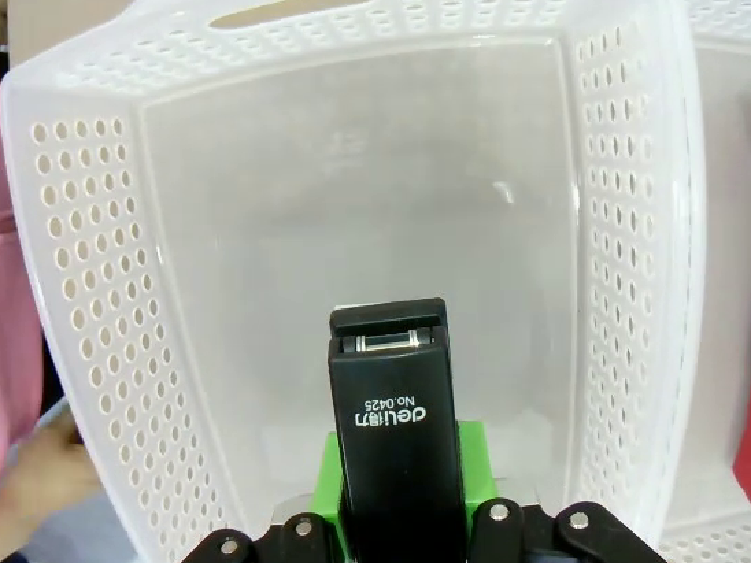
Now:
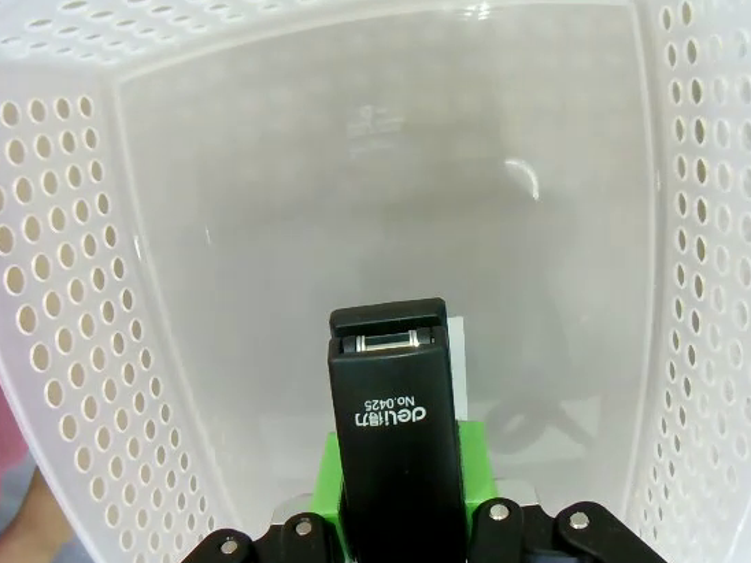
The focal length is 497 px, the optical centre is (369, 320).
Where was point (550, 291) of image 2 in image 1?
[486, 279]
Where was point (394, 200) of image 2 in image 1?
[358, 206]
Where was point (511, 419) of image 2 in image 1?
[459, 389]
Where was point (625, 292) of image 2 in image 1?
[552, 281]
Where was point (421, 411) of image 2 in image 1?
moved
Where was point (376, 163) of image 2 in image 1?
[344, 177]
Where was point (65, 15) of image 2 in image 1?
[110, 60]
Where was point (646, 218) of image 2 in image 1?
[567, 219]
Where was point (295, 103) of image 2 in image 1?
[282, 129]
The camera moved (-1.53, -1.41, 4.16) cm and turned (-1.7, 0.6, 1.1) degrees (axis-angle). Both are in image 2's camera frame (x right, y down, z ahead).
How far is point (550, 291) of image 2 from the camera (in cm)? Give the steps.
In image 1: (486, 279)
Lens distortion: too large to triangulate
Estimated depth ~ 16.2 cm
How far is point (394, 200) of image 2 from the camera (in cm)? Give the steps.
In image 1: (358, 206)
Lens distortion: small
With the camera's turn undone = (358, 206) rotated by (1.7, -0.6, -1.1) degrees = (350, 191)
Parallax in x = 350 - 394 = -44 px
Pixels from centre = 350 - 369 = -19 px
Depth = (focal length * move right - pixels from centre * move ahead) / parallax = (497 * (-1.53) - (-19) * 4.16) / (-44) = (-760.41 - (-79.04)) / (-44) = -681.37 / (-44) = 15.5 cm
